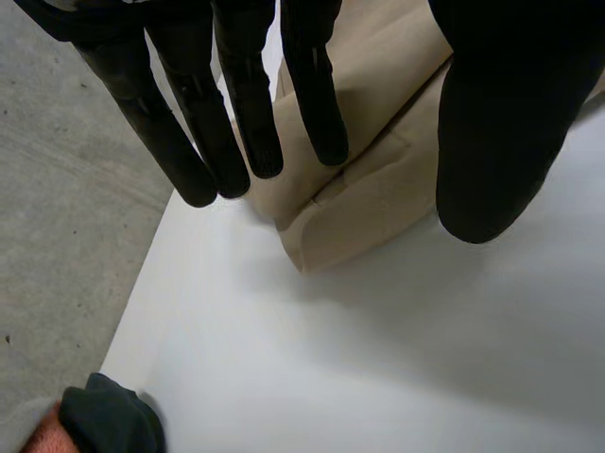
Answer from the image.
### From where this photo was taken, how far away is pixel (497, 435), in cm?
10.7cm.

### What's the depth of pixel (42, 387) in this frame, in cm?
Around 40.0cm.

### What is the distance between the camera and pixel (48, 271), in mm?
I'd say 419mm.

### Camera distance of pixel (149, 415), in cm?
Around 24.9cm.

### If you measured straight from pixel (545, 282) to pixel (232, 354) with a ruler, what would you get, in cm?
Roughly 17.2cm.

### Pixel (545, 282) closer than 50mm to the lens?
No

